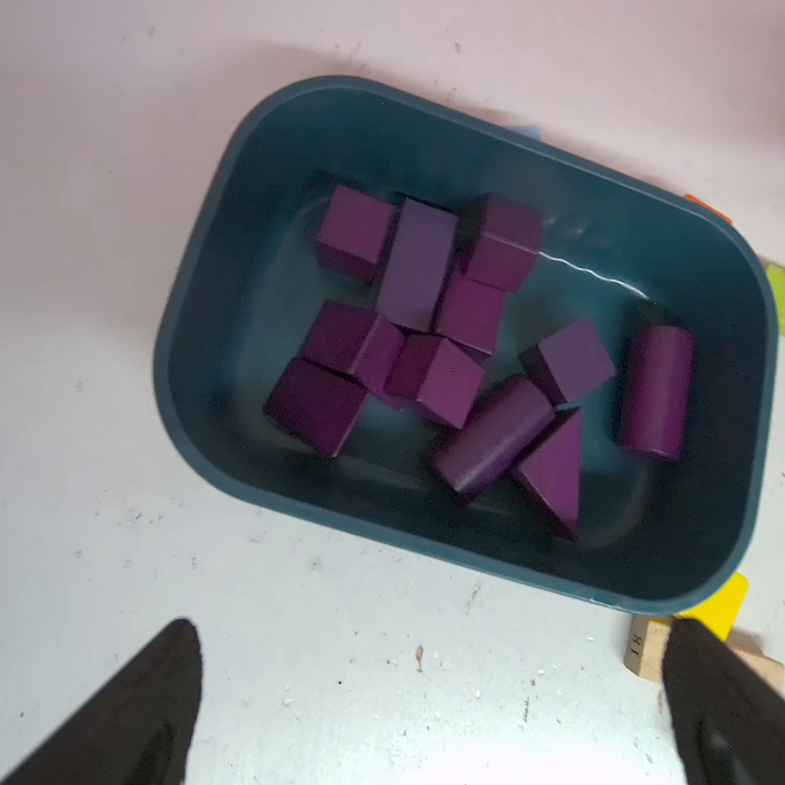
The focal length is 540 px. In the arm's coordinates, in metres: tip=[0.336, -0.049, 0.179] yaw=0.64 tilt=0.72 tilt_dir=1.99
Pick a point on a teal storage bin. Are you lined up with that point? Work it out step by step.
Teal storage bin: at (701, 291)
Where the gripper would land if lowered straight down: (366, 547)
Offset right in the image ≈ 0.159 m
Offset up in the image ≈ 0.112 m
Image right, in the arm's axes = (cos(yaw), sin(yaw)) = (cos(0.64), sin(0.64)) = (0.802, 0.597)
Image up, in the arm's axes = (-sin(yaw), cos(yaw)) = (-0.597, 0.802)
Move = offset right × image right + offset up × image up = 0.159 × (0.802, 0.597) + 0.112 × (-0.597, 0.802) = (0.061, 0.185) m
New position = tip + move = (0.336, -0.049) + (0.061, 0.185) = (0.397, 0.136) m
Distance to move = √(0.061² + 0.185²) = 0.195 m
Lined up (within 0.02 m)? 0.195 ≥ 0.02, so no
